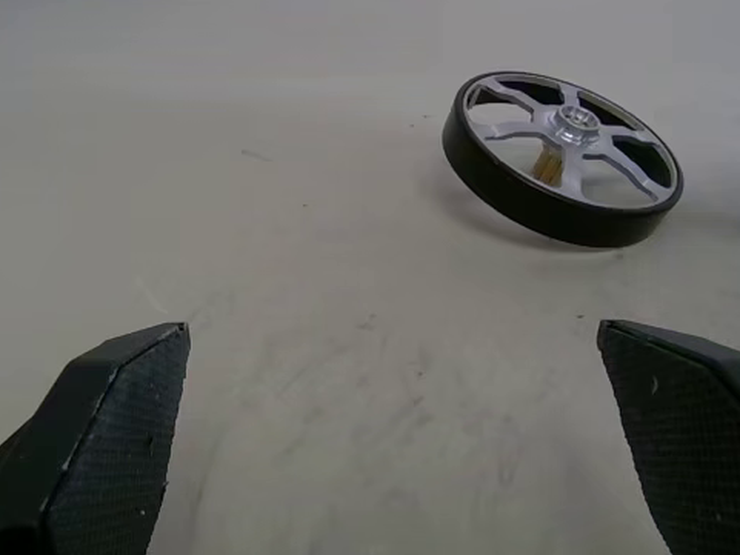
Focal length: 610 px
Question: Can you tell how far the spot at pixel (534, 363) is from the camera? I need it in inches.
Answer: Looks like 6.0 in.

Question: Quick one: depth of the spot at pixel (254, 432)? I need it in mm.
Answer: The spot at pixel (254, 432) sits about 132 mm away.

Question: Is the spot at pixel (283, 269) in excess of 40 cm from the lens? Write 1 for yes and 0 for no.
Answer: 0

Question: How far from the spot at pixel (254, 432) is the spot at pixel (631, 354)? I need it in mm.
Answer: Straight line: 79 mm.

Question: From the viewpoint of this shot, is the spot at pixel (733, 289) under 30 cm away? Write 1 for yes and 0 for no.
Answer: 1

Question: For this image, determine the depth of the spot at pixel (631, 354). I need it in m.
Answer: The spot at pixel (631, 354) sits about 0.095 m away.

